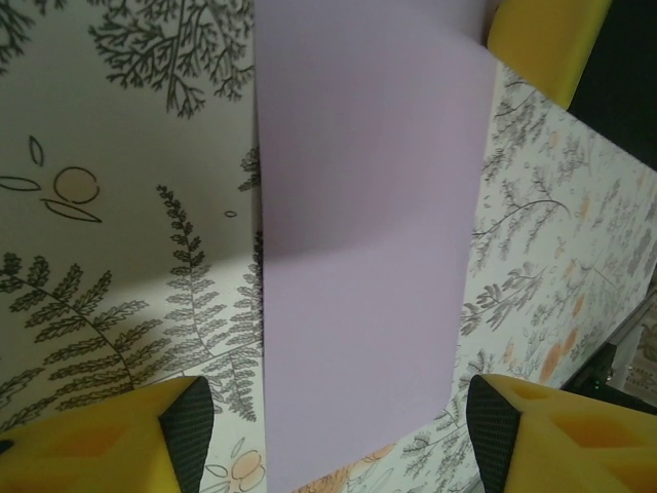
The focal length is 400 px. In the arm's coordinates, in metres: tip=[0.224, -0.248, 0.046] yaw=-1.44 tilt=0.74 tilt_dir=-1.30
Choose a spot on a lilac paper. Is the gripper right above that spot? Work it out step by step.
Lilac paper: pixel (375, 87)
Going straight down, the gripper lands at: (261, 335)
Offset right in the image: about 0.044 m
Offset up in the image: about 0.068 m
Image right, in the arm's axes = (cos(yaw), sin(yaw)) = (cos(-1.44), sin(-1.44)) = (0.130, -0.991)
Image up, in the arm's axes = (-sin(yaw), cos(yaw)) = (0.991, 0.130)
Move = offset right * image right + offset up * image up = 0.044 * (0.130, -0.991) + 0.068 * (0.991, 0.130) = (0.073, -0.035) m
New position = tip + move = (0.224, -0.248) + (0.073, -0.035) = (0.297, -0.283) m
Length of the move = sqrt(0.073^2 + (-0.035)^2) = 0.081 m
Lined up (within 0.02 m)? 0.081 >= 0.02, so no
